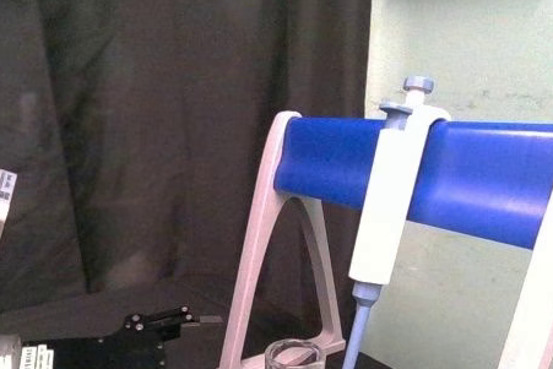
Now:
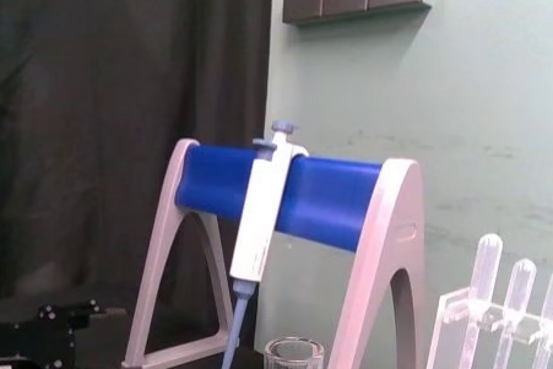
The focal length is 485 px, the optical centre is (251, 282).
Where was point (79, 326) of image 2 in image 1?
[169, 337]
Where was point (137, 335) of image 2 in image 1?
[234, 338]
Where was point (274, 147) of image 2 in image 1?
[408, 112]
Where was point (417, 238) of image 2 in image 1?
out of view
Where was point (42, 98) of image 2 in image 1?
[125, 79]
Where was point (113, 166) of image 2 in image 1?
[201, 148]
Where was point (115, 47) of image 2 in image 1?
[200, 16]
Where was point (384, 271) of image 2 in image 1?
out of view
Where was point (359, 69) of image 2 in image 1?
[486, 14]
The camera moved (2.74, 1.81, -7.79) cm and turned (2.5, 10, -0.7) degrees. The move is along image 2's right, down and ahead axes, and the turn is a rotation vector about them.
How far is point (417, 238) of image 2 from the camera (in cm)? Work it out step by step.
Match in image 1: out of view, so can't triangulate
Estimated depth ≈ 37.5 cm
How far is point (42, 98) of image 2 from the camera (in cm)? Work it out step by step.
Match in image 1: (125, 79)
Lens distortion: small
Without the rotation = (125, 79) rotated by (-2.5, -10, 0.7) degrees = (35, 90)
Parallax in y = 90 − 98 = -8 px, too small to triangulate
Estimated depth ≈ 73.7 cm
